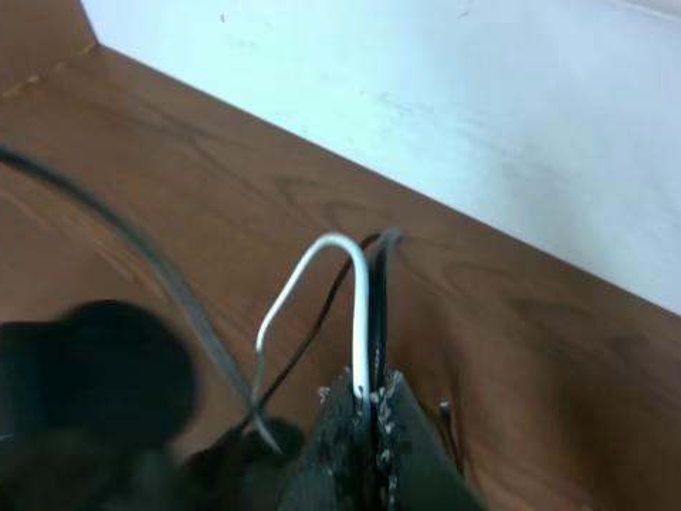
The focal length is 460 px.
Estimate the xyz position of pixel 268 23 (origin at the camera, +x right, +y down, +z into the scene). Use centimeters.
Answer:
(-9.8, -32.2, 64.0)

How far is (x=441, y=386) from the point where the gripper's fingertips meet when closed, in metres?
0.499

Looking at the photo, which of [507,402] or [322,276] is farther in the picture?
[322,276]

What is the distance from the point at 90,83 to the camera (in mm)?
848

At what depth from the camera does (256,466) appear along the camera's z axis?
0.785 feet

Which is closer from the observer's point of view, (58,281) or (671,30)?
(671,30)

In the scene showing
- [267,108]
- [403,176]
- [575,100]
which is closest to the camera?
[575,100]

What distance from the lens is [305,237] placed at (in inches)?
26.59

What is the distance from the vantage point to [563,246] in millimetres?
642

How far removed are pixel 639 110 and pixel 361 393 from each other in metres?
0.512

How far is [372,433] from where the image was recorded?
0.233 ft

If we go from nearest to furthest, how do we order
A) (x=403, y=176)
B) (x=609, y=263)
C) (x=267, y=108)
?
(x=609, y=263), (x=403, y=176), (x=267, y=108)

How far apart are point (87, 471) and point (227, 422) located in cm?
38.4

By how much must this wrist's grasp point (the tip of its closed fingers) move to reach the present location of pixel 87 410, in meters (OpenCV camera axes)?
(-0.086, 0.016, 0.057)

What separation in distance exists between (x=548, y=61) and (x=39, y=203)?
2.331ft

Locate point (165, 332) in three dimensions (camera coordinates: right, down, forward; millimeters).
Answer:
(-71, 31, 190)

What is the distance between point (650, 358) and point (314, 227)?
0.492m

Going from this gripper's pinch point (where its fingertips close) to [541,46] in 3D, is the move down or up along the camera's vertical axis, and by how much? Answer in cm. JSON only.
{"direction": "up", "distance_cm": 25.1}

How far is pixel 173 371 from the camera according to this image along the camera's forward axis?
181 mm

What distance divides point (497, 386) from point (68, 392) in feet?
1.688

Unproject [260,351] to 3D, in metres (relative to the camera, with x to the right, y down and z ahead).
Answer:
(-0.099, 0.119, 0.580)

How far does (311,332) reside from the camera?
59.5 centimetres

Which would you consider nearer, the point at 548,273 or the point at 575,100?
the point at 575,100

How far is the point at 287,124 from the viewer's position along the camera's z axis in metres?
0.780

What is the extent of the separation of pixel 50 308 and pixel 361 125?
0.488 metres

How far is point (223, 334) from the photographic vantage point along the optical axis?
0.591 m

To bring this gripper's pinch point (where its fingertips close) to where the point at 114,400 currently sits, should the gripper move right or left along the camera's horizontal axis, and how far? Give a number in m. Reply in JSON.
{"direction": "left", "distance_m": 0.079}
